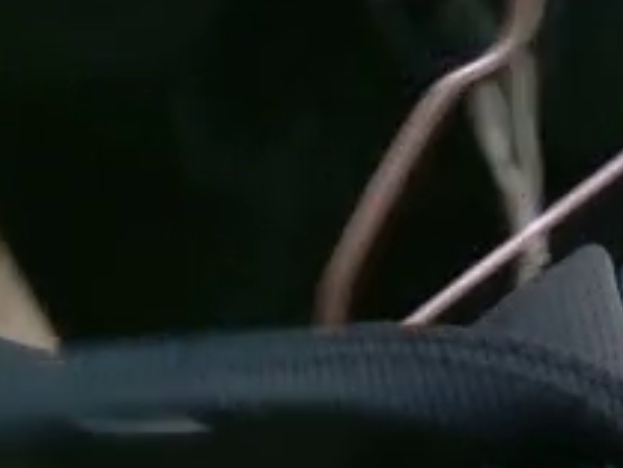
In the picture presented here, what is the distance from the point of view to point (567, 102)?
1.537ft

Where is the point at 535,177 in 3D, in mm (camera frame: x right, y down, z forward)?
(112, -29, 486)

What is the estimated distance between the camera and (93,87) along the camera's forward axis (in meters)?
0.424

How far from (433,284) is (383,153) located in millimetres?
90

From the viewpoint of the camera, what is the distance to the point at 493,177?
18.74 inches

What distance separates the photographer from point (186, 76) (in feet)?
1.387

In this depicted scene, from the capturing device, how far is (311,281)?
482 mm

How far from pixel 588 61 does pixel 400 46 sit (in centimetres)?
9.5

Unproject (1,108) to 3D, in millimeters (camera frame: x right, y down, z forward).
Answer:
(-121, -48, 440)

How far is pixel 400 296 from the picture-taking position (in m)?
0.512

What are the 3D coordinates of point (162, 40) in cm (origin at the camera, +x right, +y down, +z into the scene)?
(-5.6, -7.5, 41.7)

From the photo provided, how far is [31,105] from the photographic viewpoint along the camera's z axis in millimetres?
434

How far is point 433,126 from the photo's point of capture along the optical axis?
44.9 centimetres

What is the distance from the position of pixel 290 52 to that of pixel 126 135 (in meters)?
0.076

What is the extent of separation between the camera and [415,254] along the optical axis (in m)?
0.498

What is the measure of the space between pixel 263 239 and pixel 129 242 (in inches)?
2.40
